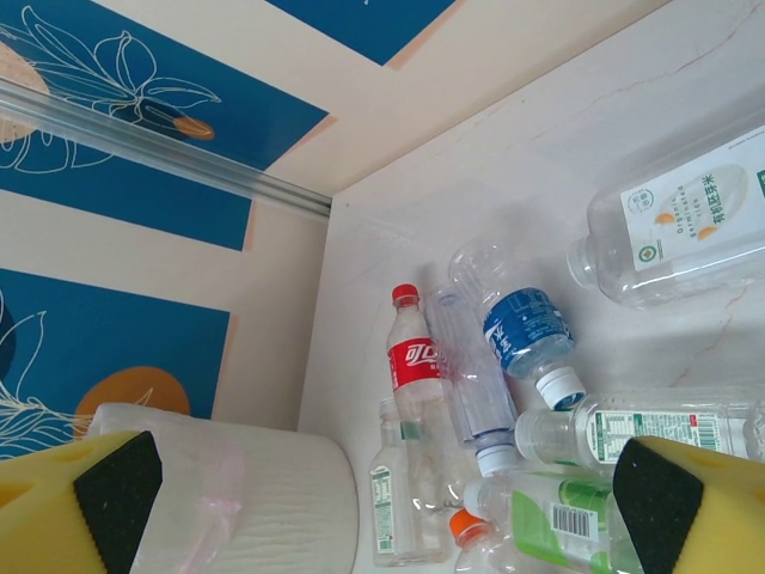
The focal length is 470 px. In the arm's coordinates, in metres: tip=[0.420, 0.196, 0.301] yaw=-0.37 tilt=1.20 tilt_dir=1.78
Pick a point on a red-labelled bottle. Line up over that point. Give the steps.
Red-labelled bottle: pixel (415, 359)
Spot straight below the gripper: right of the picture
Gap right in the picture ≈ -0.276 m
Gap up in the picture ≈ 0.120 m
Picture right, in the arm's axes = (cos(yaw), sin(yaw)) = (cos(-0.37), sin(-0.37)) = (0.932, -0.362)
Picture up, in the arm's axes = (-sin(yaw), cos(yaw)) = (0.362, 0.932)
Move = gap right * picture right + gap up * picture up = -0.276 * (0.932, -0.362) + 0.120 * (0.362, 0.932) = (-0.214, 0.212) m
Target = tip + move = (0.420, 0.196) + (-0.214, 0.212) = (0.206, 0.408) m
Distance to move = sqrt((-0.214)^2 + 0.212^2) = 0.301 m
Lined up to begin with (within 0.02 m)? 0.301 >= 0.02, so no
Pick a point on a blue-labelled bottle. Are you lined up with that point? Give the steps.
Blue-labelled bottle: pixel (526, 329)
Spot straight below the gripper: right of the picture
Gap right in the picture ≈ -0.137 m
Gap up in the picture ≈ 0.112 m
Picture right, in the arm's axes = (cos(yaw), sin(yaw)) = (cos(-0.37), sin(-0.37)) = (0.932, -0.362)
Picture up, in the arm's axes = (-sin(yaw), cos(yaw)) = (0.362, 0.932)
Move = gap right * picture right + gap up * picture up = -0.137 * (0.932, -0.362) + 0.112 * (0.362, 0.932) = (-0.087, 0.154) m
Target = tip + move = (0.420, 0.196) + (-0.087, 0.154) = (0.333, 0.350) m
Distance to move = sqrt((-0.087)^2 + 0.154^2) = 0.177 m
Lined up (within 0.02 m)? 0.177 >= 0.02, so no
